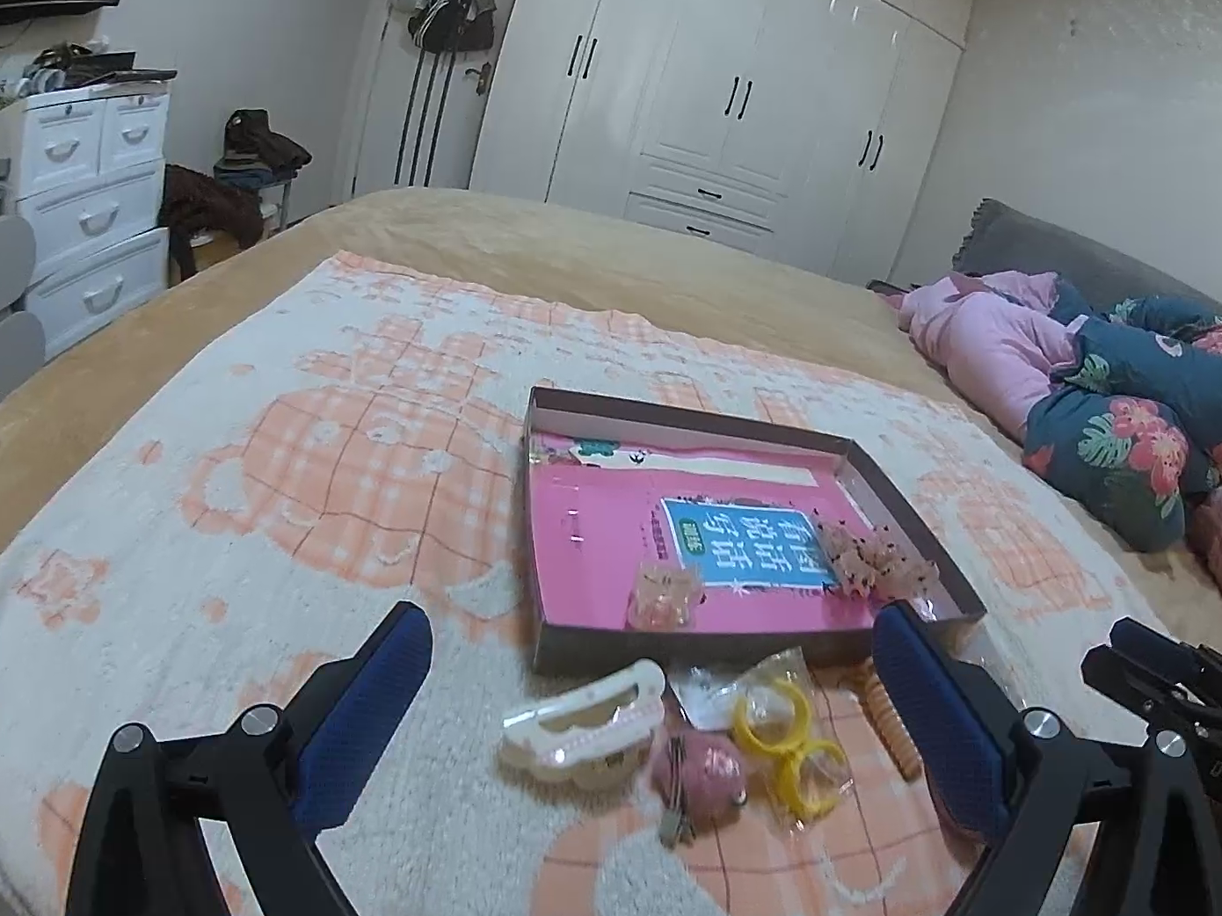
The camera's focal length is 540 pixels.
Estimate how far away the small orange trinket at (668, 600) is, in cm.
27.8
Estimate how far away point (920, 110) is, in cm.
229.3
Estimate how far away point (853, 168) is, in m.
2.49
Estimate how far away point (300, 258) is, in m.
0.63
